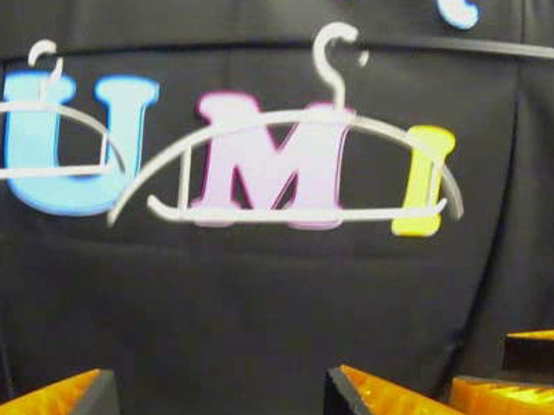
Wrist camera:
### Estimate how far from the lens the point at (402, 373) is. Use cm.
103.1 cm

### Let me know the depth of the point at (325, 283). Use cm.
92.8 cm

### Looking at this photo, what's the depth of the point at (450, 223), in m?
0.984 m

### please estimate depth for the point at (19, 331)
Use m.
0.753 m

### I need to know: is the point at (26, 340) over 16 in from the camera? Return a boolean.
true

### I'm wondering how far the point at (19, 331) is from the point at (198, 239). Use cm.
43.6 cm

